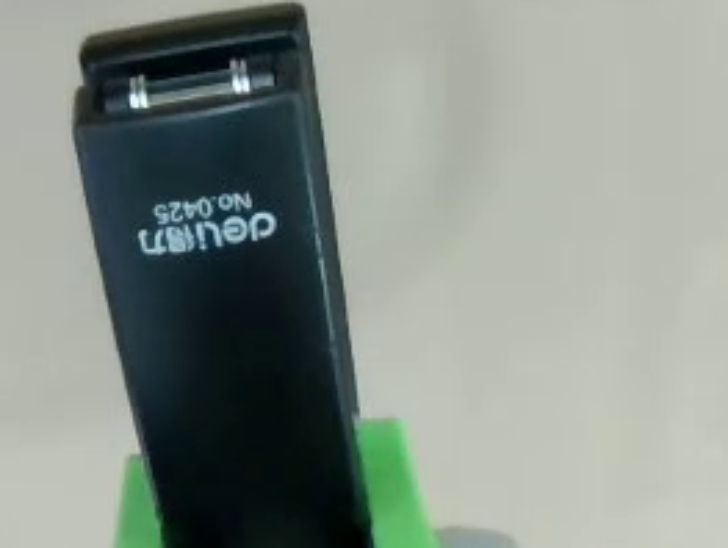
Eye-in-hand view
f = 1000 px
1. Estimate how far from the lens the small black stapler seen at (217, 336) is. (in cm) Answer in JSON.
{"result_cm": 11.5}
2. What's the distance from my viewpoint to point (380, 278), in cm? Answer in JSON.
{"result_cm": 32.8}
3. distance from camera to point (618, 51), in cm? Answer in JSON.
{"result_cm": 29.6}
